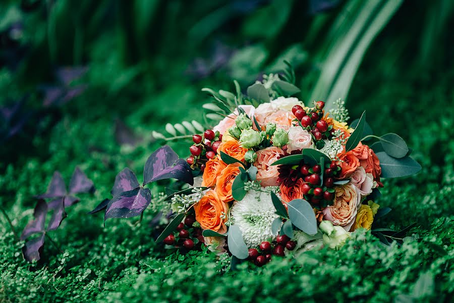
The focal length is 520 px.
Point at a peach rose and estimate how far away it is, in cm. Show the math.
Position in the image: (343, 206)
Opposite edges: (336, 224), (352, 185)
Apparent size = sqrt((352 - 336)^2 + (224 - 185)^2) = 42 px
True size ≈ 4.8 cm
Depth = focal length * true size / apparent size = 520 * 4.8 / 42 = 59.4 cm
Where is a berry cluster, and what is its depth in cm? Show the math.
Position in the image: (270, 250)
Opposite edges: (249, 259), (293, 241)
Apparent size = sqrt((293 - 249)^2 + (259 - 241)^2) = 48 px
True size ≈ 5.4 cm
Depth = focal length * true size / apparent size = 520 * 5.4 / 48 = 58.5 cm
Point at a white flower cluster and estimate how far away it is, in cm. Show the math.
Position in the image: (254, 217)
Opposite edges: (253, 191), (256, 245)
Apparent size = sqrt((256 - 253)^2 + (245 - 191)^2) = 54 px
True size ≈ 6.2 cm
Depth = focal length * true size / apparent size = 520 * 6.2 / 54 = 59.7 cm
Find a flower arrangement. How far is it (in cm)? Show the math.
Position in the image: (267, 174)
Opposite edges: (96, 209), (408, 156)
Apparent size = sqrt((408 - 96)^2 + (209 - 156)^2) = 316 px
True size ≈ 36.3 cm
Depth = focal length * true size / apparent size = 520 * 36.3 / 316 = 59.7 cm
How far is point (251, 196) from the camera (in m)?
0.593
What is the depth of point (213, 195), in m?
0.591
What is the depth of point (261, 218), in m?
0.585
